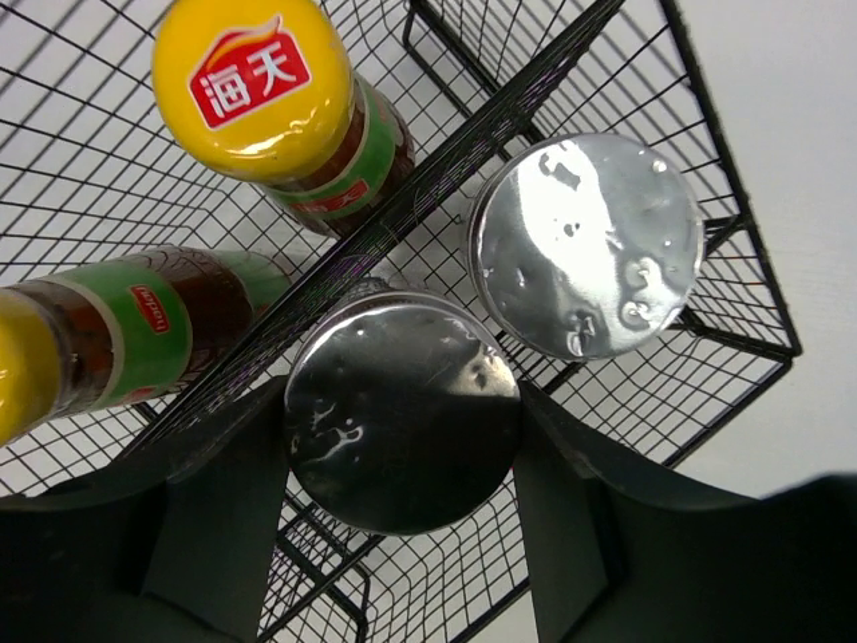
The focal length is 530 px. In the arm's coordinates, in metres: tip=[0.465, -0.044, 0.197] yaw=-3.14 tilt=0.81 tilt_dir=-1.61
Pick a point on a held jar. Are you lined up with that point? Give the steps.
Held jar: at (402, 415)
Spot straight below the gripper: (403, 389)
Gap right in the picture: about -0.001 m
Gap up in the picture: about 0.000 m
Picture right, in the arm's axes = (cos(yaw), sin(yaw)) = (cos(-3.14), sin(-3.14)) = (-1.000, -0.002)
Picture up, in the arm's axes = (-sin(yaw), cos(yaw)) = (0.002, -1.000)
Move = gap right * picture right + gap up * picture up = -0.001 * (-1.000, -0.002) + 0.000 * (0.002, -1.000) = (0.001, 0.000) m
Goal = tip + move = (0.465, -0.044) + (0.001, 0.000) = (0.466, -0.044) m
Distance to move = sqrt(0.001^2 + 0.000^2) = 0.001 m
Lined up (within 0.02 m)? 0.001 < 0.02, so yes
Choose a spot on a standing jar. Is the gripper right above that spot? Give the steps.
Standing jar: at (585, 245)
Spot straight below the gripper: (403, 389)
Gap right in the picture: about 0.044 m
Gap up in the picture: about 0.040 m
Picture right, in the arm's axes = (cos(yaw), sin(yaw)) = (cos(-3.14), sin(-3.14)) = (-1.000, -0.002)
Picture up, in the arm's axes = (-sin(yaw), cos(yaw)) = (0.002, -1.000)
Move = gap right * picture right + gap up * picture up = 0.044 * (-1.000, -0.002) + 0.040 * (0.002, -1.000) = (-0.044, -0.040) m
Goal = tip + move = (0.465, -0.044) + (-0.044, -0.040) = (0.421, -0.084) m
Distance to move = sqrt((-0.044)^2 + (-0.040)^2) = 0.059 m
Lined up (within 0.02 m)? 0.059 >= 0.02, so no
